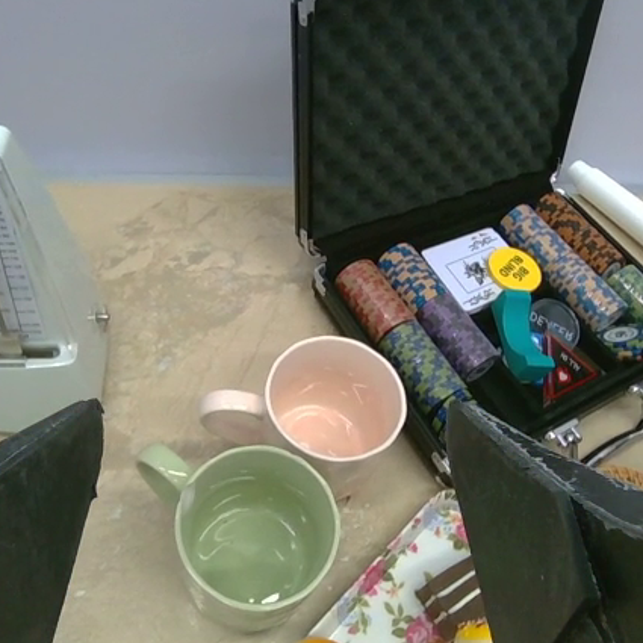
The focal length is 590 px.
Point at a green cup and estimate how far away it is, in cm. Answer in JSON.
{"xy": [256, 516], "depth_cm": 38.5}
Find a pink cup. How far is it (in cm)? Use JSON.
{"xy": [330, 404], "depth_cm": 43.4}
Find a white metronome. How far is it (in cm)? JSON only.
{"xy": [24, 316], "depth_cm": 35.3}
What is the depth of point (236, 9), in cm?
49.5
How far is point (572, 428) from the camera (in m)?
0.44
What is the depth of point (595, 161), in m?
0.68
